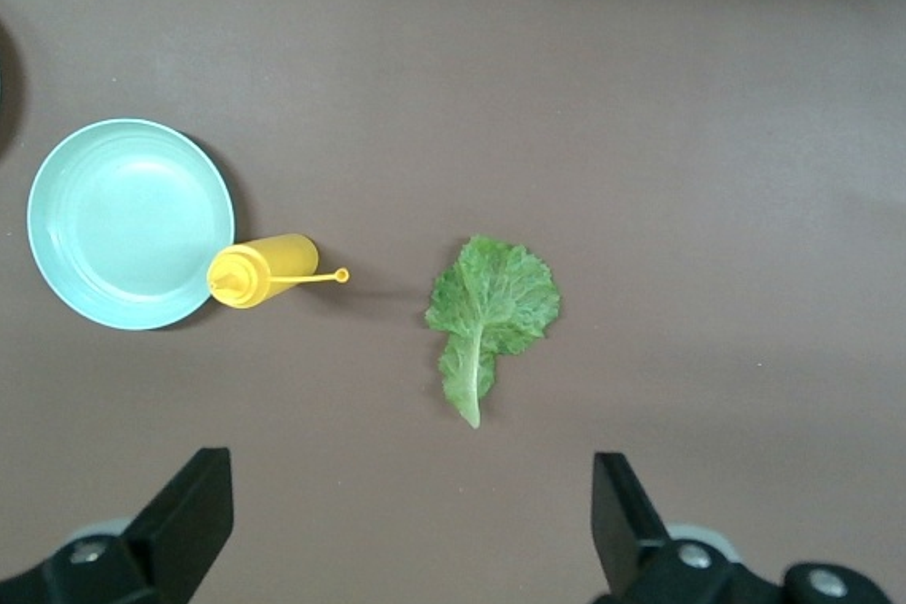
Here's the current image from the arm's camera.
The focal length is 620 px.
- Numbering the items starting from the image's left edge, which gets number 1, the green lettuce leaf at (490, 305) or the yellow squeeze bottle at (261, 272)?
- the yellow squeeze bottle
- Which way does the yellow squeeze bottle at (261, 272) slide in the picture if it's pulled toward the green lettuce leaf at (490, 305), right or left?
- right
